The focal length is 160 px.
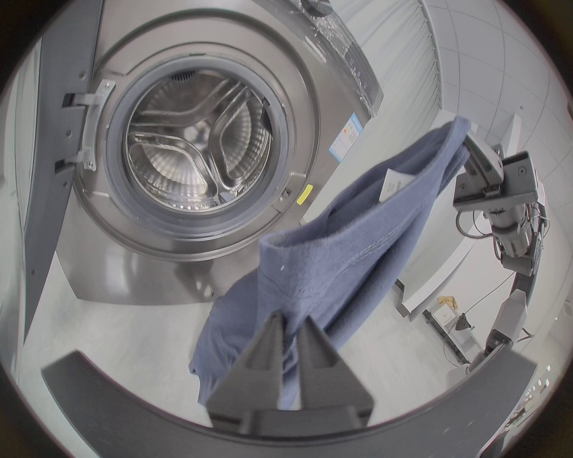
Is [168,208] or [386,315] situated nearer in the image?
[168,208]

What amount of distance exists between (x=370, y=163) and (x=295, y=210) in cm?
138.6

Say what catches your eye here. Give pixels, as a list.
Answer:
- garment (334, 262)

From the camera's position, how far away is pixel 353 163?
1.256 meters

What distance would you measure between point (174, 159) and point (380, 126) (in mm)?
1551

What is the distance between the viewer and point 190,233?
0.950 feet

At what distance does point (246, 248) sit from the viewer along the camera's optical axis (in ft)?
1.311

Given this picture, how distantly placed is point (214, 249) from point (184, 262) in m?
0.078

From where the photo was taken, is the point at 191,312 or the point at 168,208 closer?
the point at 168,208

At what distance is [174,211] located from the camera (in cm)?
29.9

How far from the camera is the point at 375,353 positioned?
675mm

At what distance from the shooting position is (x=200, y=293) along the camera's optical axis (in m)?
0.417

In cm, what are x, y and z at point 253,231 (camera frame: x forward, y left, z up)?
(38.2, 8.3, -0.9)

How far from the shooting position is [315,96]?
0.233 metres

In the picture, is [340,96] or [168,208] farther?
[168,208]

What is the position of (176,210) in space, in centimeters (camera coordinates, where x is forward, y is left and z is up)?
(30.7, 25.0, 3.9)

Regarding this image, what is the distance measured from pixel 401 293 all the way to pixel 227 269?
2.532 meters

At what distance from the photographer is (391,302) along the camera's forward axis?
1.435m
